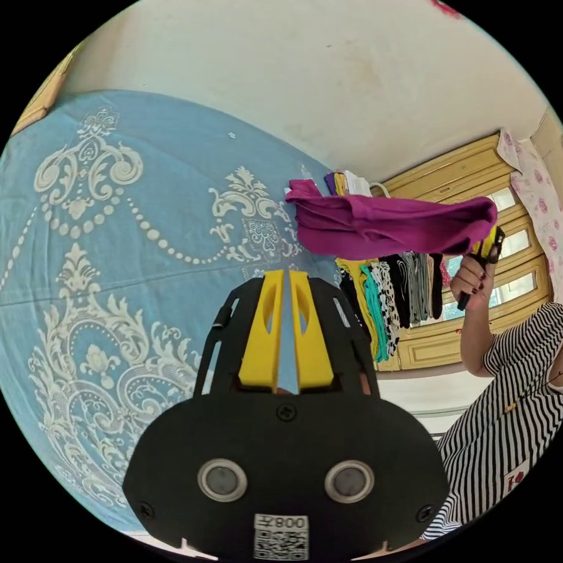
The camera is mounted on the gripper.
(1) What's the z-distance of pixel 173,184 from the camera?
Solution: 292 mm.
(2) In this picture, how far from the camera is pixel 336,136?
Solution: 775 mm.
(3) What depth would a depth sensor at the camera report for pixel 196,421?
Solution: 43 mm.
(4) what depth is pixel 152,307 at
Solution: 230 mm.
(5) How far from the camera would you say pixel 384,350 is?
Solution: 580 mm.
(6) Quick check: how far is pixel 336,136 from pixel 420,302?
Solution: 1047 mm.
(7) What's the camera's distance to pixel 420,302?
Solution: 766 mm.
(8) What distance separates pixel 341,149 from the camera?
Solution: 899 mm.
